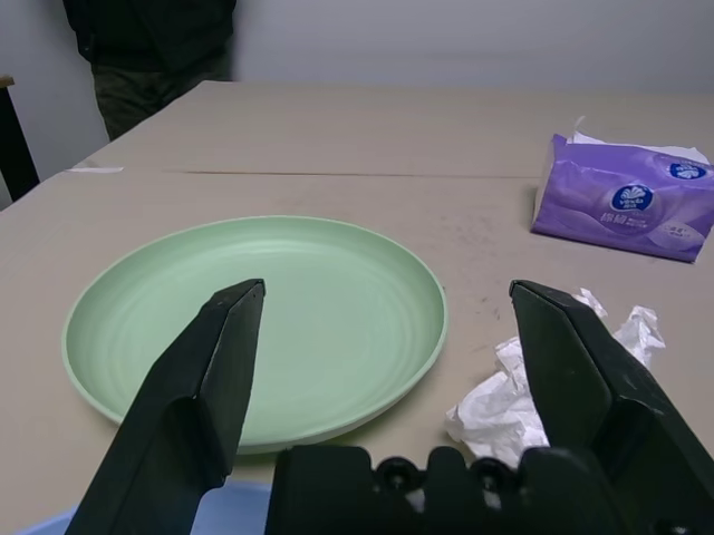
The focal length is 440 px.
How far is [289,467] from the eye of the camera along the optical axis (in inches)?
2.44

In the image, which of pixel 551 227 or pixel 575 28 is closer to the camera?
pixel 551 227

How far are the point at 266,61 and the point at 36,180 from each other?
2.092ft

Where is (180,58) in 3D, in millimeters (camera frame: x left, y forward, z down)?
(437, 1073, -520)

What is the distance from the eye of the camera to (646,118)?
0.79m

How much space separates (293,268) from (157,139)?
1.307 ft

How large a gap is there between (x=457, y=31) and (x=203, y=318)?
3.775 ft

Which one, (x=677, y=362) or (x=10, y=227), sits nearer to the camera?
(x=677, y=362)

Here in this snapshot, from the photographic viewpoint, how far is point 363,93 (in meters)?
0.93

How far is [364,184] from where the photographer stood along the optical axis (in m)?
0.46

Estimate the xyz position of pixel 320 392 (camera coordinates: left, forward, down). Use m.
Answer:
(0.017, 0.199, 0.056)

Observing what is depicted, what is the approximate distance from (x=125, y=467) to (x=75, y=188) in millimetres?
438

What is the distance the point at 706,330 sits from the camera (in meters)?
0.26

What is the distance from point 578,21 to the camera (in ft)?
3.35

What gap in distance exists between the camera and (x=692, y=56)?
104.7cm

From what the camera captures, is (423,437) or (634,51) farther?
(634,51)

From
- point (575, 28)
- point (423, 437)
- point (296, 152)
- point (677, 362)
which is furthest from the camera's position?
point (575, 28)

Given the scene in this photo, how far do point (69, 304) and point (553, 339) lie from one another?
0.27 metres

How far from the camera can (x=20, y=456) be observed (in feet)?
0.56

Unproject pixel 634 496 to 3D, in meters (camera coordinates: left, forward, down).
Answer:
(-0.048, 0.075, 0.039)

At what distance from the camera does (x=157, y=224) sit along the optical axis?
35.7 centimetres

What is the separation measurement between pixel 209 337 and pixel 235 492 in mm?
78

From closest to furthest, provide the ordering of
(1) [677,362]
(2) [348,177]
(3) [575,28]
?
(1) [677,362] → (2) [348,177] → (3) [575,28]
